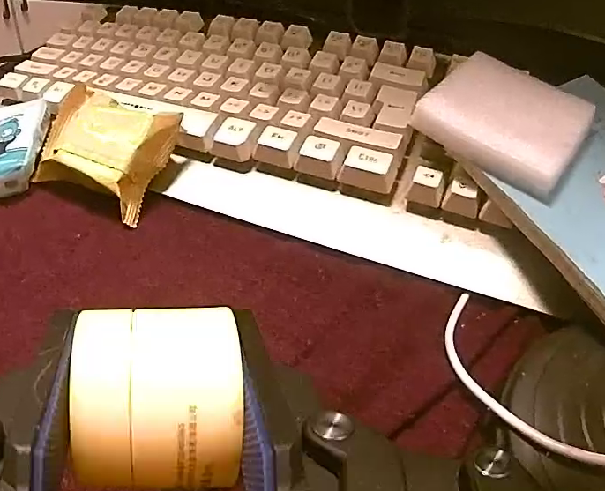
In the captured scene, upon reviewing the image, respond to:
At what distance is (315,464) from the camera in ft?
0.269

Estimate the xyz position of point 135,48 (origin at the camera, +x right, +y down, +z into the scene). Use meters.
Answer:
(-0.114, -0.139, 0.351)

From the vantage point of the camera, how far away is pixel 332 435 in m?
0.085

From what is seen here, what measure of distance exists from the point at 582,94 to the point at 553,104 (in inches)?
1.88

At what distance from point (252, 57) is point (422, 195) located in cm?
15.2

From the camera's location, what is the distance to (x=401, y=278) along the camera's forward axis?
24.3cm

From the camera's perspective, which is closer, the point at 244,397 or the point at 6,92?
the point at 244,397

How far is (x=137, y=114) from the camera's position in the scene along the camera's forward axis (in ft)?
0.875

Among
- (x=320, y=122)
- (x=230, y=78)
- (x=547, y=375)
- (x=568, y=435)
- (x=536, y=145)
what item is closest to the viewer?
(x=568, y=435)

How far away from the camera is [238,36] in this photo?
347mm

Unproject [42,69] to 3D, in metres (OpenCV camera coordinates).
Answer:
(-0.179, -0.124, 0.335)

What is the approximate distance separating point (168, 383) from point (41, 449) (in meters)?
0.029

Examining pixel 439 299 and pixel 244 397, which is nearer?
pixel 244 397

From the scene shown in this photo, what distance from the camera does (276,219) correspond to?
265 mm

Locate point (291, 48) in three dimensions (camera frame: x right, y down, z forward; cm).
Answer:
(-0.3, -12.2, 32.5)

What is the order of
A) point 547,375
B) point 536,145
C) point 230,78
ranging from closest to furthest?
point 547,375, point 536,145, point 230,78

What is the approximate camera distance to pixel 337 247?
254 mm

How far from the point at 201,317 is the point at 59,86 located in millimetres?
275

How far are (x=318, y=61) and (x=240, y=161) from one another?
0.089m

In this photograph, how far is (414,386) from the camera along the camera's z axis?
7.90 inches

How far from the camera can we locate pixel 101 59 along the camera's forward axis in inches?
13.36

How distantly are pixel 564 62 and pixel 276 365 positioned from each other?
0.272 metres

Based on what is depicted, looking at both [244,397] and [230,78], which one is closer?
[244,397]
